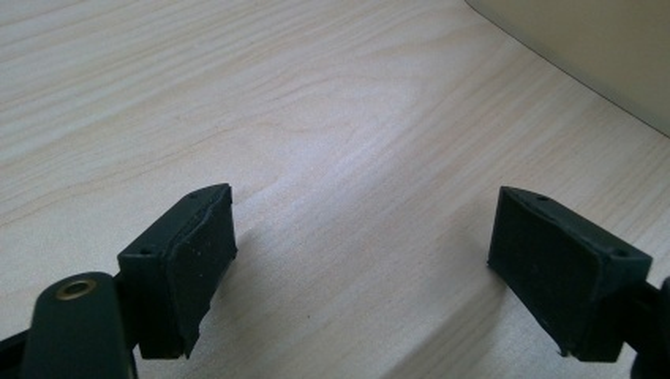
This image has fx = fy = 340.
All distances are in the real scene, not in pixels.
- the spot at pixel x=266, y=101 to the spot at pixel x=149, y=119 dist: 5 cm
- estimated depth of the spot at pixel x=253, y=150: 13 cm
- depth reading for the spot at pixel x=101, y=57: 15 cm
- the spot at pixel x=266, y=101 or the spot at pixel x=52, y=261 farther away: The spot at pixel x=266, y=101
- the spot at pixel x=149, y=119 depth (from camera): 13 cm
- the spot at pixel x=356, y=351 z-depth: 10 cm
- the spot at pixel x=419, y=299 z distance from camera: 11 cm
